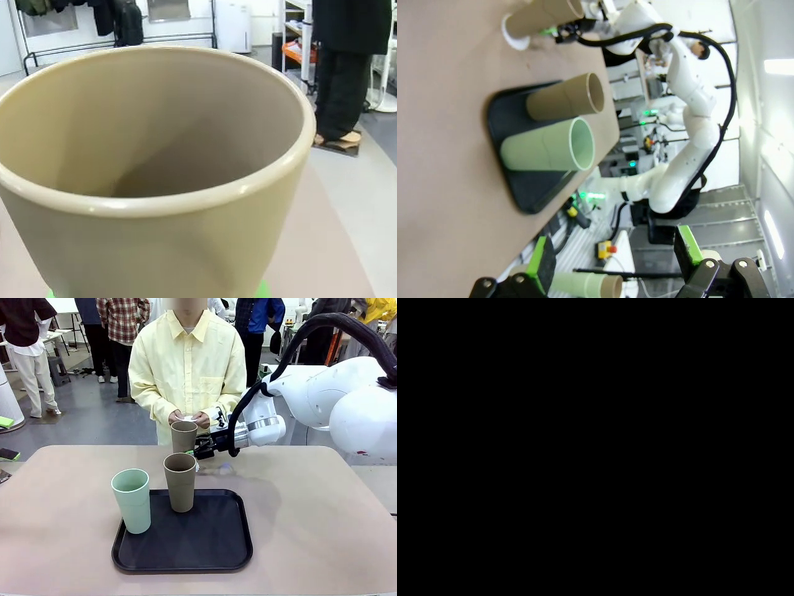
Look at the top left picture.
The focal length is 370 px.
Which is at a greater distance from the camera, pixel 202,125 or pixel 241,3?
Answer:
It would be pixel 241,3.
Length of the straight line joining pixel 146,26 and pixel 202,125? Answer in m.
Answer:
Around 3.85 m.
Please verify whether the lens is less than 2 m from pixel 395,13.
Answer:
No.
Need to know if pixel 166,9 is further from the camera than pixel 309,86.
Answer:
Yes.
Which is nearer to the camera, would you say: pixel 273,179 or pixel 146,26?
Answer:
Going with pixel 273,179.
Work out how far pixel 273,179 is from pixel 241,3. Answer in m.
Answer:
Roughly 3.73 m.
